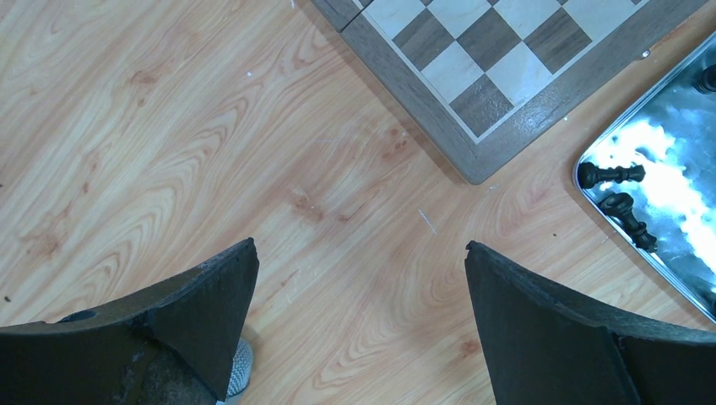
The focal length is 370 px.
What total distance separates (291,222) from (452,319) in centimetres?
14.9

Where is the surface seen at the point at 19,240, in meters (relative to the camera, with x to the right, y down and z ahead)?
(-0.330, 0.033, 0.345)

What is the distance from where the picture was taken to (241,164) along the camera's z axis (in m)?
0.302

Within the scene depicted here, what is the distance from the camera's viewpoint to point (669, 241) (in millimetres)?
249

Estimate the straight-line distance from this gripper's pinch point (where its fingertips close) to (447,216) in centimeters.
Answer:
14.4

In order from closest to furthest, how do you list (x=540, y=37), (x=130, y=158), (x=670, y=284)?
1. (x=540, y=37)
2. (x=670, y=284)
3. (x=130, y=158)

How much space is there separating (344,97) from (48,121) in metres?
0.277

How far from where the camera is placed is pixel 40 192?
1.105 ft

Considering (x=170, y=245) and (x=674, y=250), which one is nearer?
(x=674, y=250)

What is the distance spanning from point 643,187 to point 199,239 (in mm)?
344

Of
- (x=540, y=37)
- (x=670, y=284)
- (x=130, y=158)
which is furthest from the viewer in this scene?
(x=130, y=158)

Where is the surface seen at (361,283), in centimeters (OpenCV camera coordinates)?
(-0.2, 6.2, 29.3)

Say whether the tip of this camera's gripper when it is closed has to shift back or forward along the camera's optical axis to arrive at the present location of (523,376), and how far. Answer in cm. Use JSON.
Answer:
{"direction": "back", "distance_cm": 5.3}

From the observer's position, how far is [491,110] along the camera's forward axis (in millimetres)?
242

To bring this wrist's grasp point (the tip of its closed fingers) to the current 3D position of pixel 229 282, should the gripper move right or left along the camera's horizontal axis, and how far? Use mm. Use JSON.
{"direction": "left", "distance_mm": 42}

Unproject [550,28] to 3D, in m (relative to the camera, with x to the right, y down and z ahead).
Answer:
(0.119, -0.114, 0.232)

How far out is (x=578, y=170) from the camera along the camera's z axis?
0.824 ft

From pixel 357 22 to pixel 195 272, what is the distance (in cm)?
21.1

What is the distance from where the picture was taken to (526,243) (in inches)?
10.62

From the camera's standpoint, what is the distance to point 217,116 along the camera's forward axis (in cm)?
30.2

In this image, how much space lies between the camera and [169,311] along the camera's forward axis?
3.18 inches

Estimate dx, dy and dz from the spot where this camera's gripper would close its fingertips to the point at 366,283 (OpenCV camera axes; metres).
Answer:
(0.003, 0.044, 0.143)

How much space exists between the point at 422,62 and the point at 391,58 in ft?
0.071

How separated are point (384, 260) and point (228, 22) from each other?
0.754 feet

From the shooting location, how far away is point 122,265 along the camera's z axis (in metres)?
0.329

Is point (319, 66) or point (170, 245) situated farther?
point (170, 245)

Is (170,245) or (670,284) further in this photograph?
(170,245)
